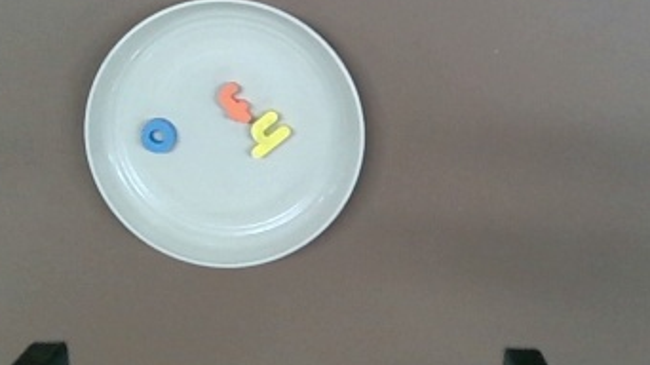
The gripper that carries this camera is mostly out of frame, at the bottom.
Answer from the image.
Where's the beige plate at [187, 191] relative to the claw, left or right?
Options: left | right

left

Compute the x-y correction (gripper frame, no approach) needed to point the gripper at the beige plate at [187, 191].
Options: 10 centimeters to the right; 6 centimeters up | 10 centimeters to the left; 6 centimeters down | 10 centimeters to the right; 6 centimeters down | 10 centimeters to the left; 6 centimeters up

10 centimeters to the left; 6 centimeters down

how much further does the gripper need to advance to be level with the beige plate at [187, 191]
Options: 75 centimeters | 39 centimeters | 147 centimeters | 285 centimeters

39 centimeters

